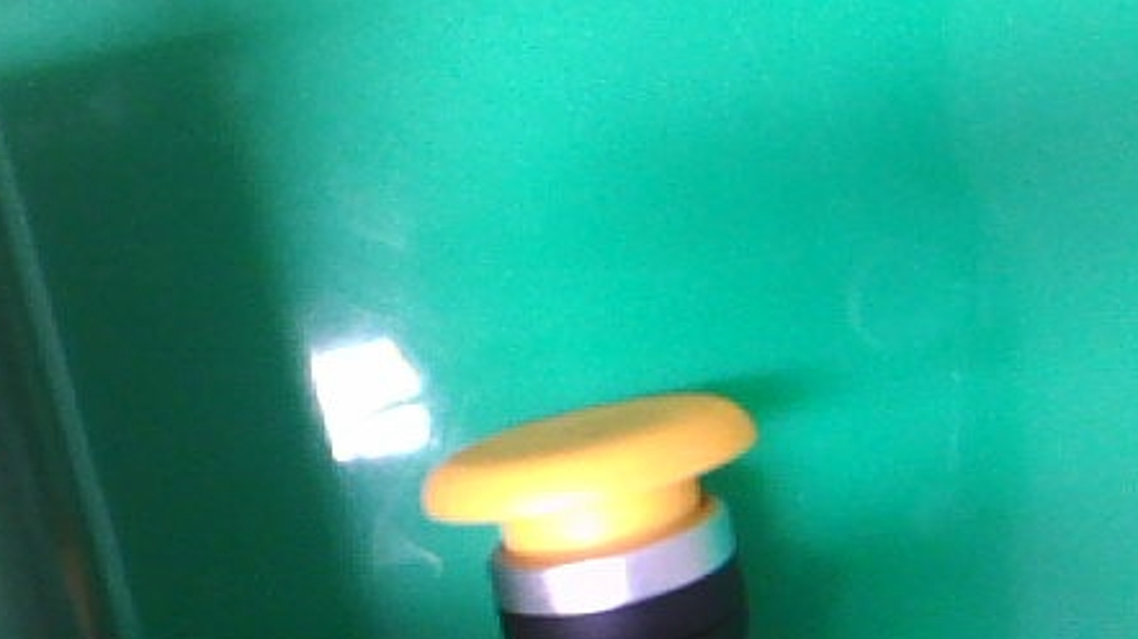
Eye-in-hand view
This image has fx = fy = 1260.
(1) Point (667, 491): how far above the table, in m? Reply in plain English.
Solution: Its height is 0.029 m.
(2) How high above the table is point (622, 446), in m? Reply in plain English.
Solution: It's 0.031 m up.
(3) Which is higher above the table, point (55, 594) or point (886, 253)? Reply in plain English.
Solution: It's point (55, 594).
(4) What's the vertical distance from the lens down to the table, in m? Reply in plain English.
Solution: The camera is at 0.160 m.
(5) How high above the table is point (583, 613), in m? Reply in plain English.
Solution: It's 0.031 m up.
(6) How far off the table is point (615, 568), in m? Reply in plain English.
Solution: Its height is 0.032 m.
